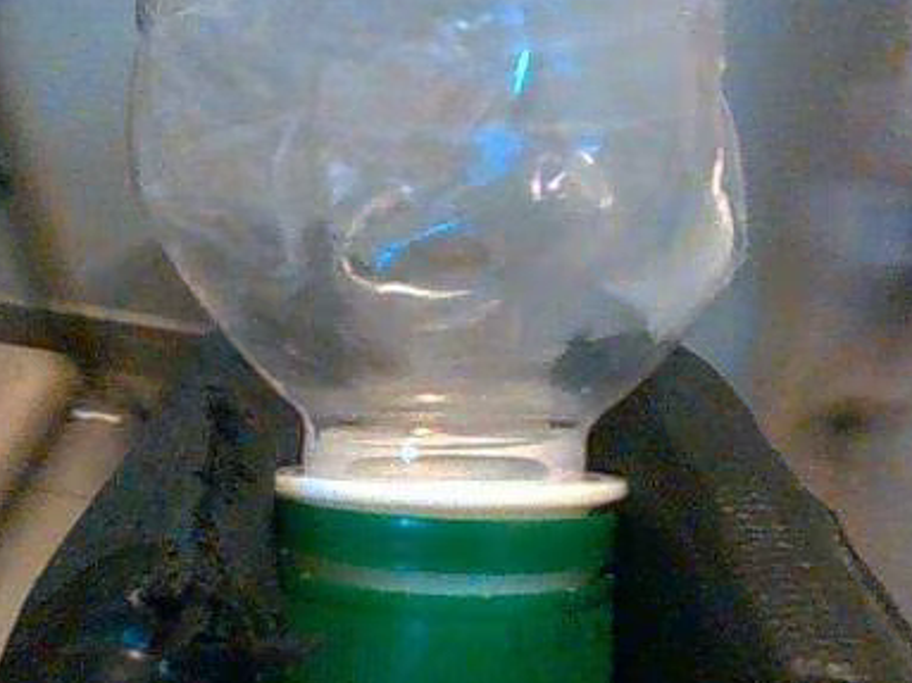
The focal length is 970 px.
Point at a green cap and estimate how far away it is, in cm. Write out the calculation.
Position in the image: (456, 669)
Opposite edges: (301, 641), (610, 651)
Size in pixels = sqrt((610 - 301)^2 + (651 - 641)^2) = 309 px
Real size: about 2.2 cm
Depth = focal length * real size / size in pixels = 970 * 2.2 / 309 = 6.9 cm
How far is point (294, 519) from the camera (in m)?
0.070
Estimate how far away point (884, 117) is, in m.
0.528
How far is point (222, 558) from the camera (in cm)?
6.3
